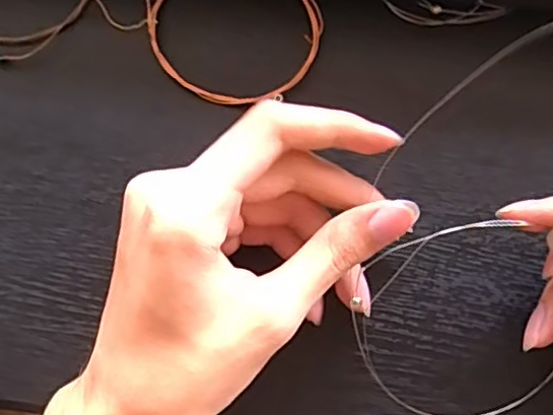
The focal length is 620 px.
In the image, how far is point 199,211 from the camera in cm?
19.6

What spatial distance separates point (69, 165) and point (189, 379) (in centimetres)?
12.1

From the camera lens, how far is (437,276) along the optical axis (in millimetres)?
256

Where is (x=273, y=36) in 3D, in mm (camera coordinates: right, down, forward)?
(-1, -75, 272)

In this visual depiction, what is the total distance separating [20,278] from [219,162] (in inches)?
4.94

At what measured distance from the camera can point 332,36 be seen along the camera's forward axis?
0.27 metres

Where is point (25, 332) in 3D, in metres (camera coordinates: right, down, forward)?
(-0.105, 0.053, 0.272)

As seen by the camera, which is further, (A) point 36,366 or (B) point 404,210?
(A) point 36,366

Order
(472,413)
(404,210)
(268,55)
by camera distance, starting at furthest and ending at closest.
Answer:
1. (268,55)
2. (472,413)
3. (404,210)

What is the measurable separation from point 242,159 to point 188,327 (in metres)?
0.06

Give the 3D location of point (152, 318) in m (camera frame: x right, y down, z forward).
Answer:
(-0.039, 0.036, 0.204)

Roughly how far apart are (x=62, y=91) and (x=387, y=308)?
172 mm

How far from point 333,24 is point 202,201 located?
0.12 metres

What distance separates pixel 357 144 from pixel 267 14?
0.09 meters

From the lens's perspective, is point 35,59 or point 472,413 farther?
point 35,59

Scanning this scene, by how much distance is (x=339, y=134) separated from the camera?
0.21 meters

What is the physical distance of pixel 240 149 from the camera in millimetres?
202

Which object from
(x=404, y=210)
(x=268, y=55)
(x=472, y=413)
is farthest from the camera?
(x=268, y=55)

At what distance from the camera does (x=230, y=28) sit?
277 mm

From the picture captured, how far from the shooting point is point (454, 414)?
24.8 cm

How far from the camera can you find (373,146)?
222 mm

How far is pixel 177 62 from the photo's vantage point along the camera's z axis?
0.28 metres
